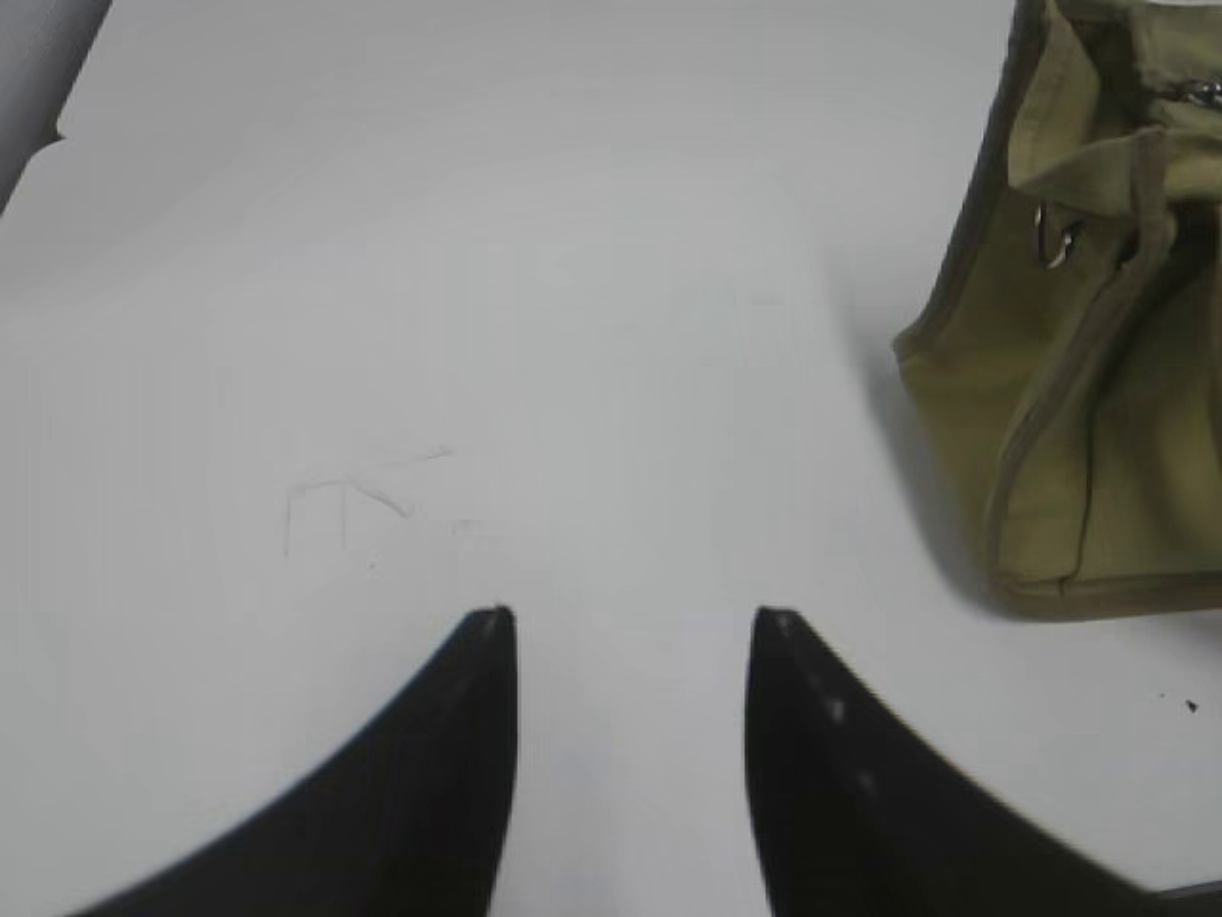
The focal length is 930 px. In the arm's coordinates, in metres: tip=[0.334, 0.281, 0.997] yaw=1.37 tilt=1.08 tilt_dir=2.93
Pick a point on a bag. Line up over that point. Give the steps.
Bag: pixel (1091, 363)
Where the gripper would land: below the picture
Error right in the picture ≈ 0.140 m
Error up in the picture ≈ 0.146 m
Picture right, in the arm's axes = (cos(yaw), sin(yaw)) = (cos(1.37), sin(1.37)) = (0.199, 0.980)
Picture up, in the arm's axes = (-sin(yaw), cos(yaw)) = (-0.980, 0.199)
Move = error right × picture right + error up × picture up = 0.140 × (0.199, 0.980) + 0.146 × (-0.980, 0.199) = (-0.115, 0.166) m
New position = tip + move = (0.334, 0.281) + (-0.115, 0.166) = (0.219, 0.447) m
Distance to move = √((-0.115)² + 0.166²) = 0.202 m
Lined up before moving (within 0.02 m)? 0.202 ≥ 0.02, so no
